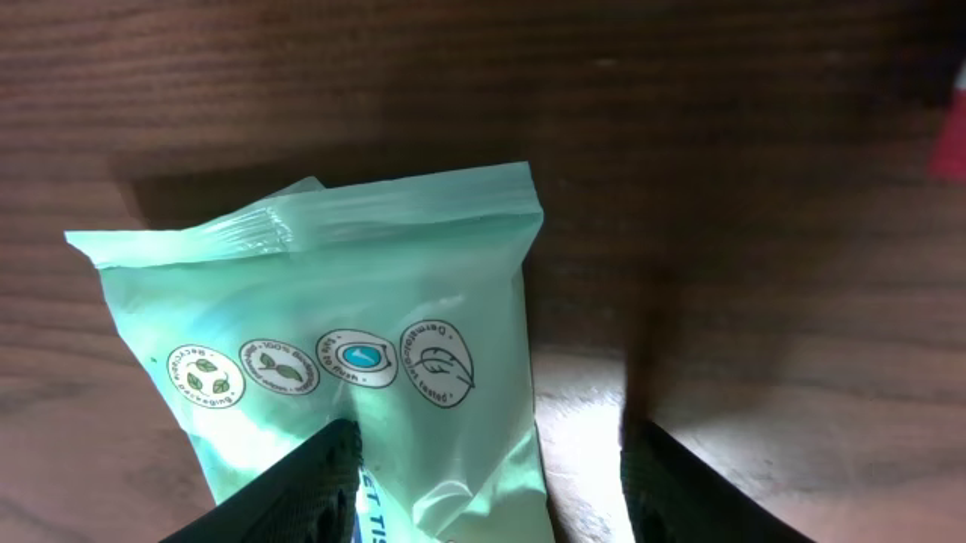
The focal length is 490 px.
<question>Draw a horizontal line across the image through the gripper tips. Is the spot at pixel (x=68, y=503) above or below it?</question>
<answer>below</answer>
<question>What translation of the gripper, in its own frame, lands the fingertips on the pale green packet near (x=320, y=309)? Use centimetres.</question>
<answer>2.8 to the left; 2.9 up; 0.3 forward</answer>
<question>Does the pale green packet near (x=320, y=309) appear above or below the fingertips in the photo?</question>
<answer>above</answer>
